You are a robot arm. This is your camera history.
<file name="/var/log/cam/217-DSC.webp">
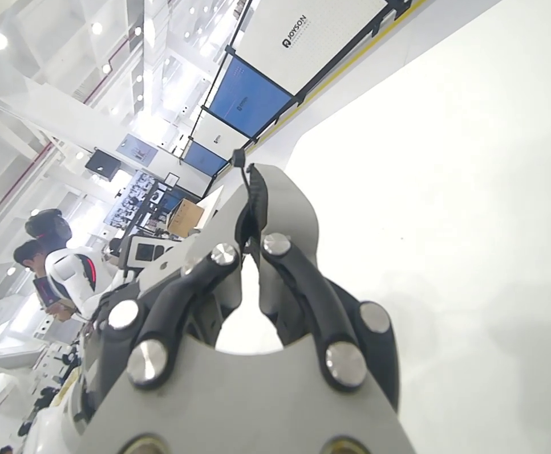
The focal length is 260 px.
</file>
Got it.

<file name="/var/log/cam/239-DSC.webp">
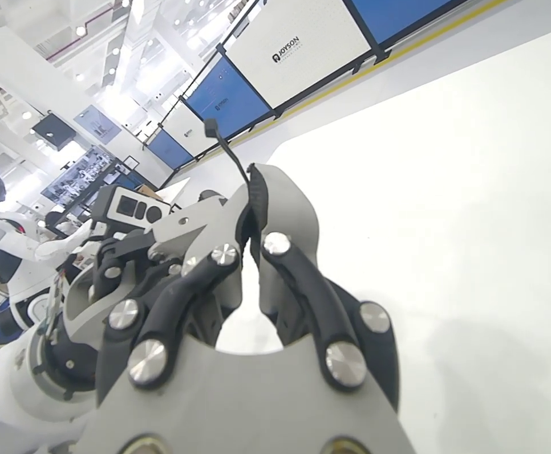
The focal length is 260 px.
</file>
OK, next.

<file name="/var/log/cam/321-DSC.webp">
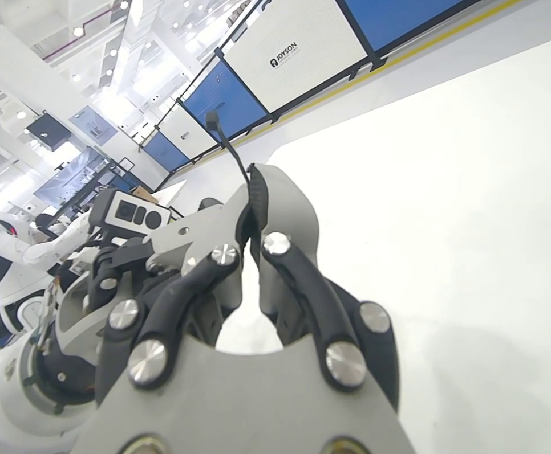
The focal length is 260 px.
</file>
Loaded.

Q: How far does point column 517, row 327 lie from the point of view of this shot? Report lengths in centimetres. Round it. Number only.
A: 19
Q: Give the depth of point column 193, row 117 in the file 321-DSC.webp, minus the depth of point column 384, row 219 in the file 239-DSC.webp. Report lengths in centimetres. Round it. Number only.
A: 338
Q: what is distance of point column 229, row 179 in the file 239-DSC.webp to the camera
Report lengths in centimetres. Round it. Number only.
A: 293
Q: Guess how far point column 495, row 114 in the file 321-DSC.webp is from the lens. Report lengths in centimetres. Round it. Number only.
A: 29
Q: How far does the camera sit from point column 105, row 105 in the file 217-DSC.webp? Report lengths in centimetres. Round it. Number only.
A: 437
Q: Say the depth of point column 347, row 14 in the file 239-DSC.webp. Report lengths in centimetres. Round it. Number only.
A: 190
